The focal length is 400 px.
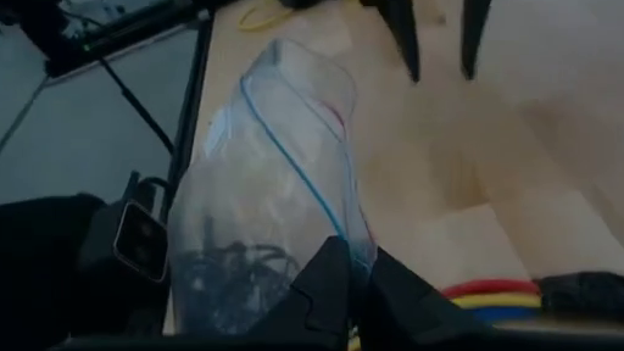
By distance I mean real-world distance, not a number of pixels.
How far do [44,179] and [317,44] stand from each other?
6.439 ft

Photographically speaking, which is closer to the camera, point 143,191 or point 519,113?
point 519,113

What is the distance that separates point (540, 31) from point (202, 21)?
16.68 inches

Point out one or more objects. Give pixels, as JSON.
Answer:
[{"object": "clear plastic bag", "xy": [268, 176]}]

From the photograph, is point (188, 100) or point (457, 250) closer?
point (457, 250)

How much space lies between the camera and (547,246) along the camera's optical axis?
193 millimetres

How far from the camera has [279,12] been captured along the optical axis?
480 mm

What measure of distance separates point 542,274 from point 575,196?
0.050 metres

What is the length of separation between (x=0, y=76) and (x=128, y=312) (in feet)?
12.909

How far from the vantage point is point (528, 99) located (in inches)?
10.25

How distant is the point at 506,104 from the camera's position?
0.264 metres

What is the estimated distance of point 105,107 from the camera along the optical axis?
2.154m

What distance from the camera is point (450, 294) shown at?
0.184 meters

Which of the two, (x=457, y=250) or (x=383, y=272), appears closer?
(x=383, y=272)

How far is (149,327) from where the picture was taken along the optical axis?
239 mm

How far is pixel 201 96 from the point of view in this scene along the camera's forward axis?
0.412 m

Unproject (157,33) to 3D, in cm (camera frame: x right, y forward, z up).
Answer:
(-22.8, 58.6, 21.0)

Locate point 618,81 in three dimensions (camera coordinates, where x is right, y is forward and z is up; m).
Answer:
(0.190, 0.246, 0.058)
